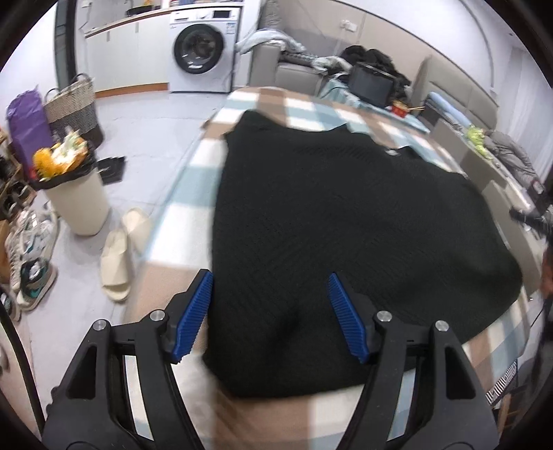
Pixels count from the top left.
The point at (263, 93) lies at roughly 476 millimeters from the camera.
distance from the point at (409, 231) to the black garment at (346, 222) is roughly 87 millimeters
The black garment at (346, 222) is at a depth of 202 millimeters.
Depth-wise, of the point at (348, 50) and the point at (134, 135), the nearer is the point at (134, 135).
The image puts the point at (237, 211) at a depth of 182 millimeters.
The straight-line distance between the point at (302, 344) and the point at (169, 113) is 1969 millimeters.
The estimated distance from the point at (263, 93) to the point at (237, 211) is 432 millimeters.
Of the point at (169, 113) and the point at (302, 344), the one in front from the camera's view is the point at (302, 344).
